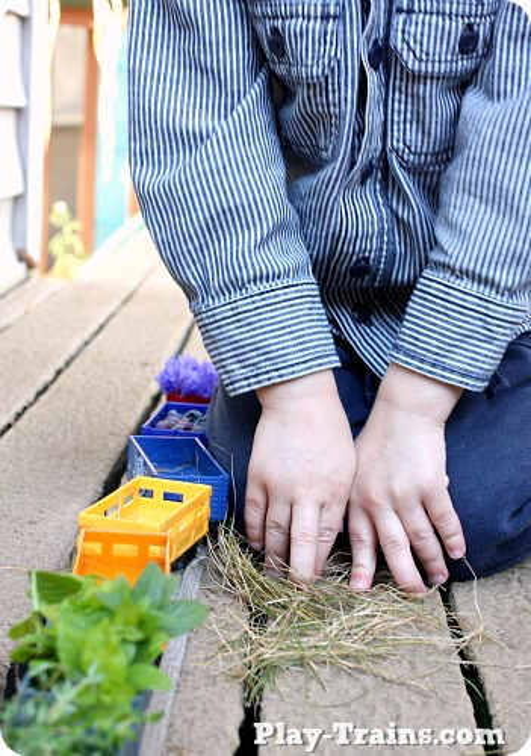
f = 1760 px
the shirt cuff at pixel (x=268, y=337) aperture needed = 7.2 centimeters
required jaw opening for the orange toy crate car at pixel (x=155, y=511) = 4.8 centimeters
